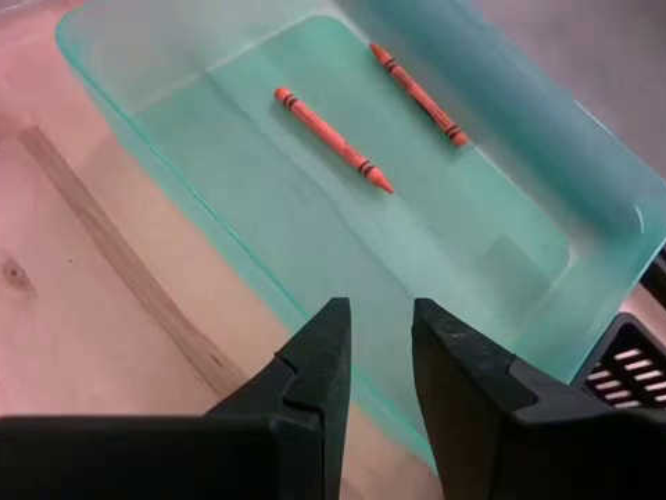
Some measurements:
**Question:** is the teal tray at pixel <523, 224> over 5 centimetres off the gripper axis? (Y/N)
**Answer:** Y.

**Question:** Is the orange crayon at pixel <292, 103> too far for the gripper's fingertips, given they can travel 40 centimetres at most? (Y/N)
**Answer:** N.

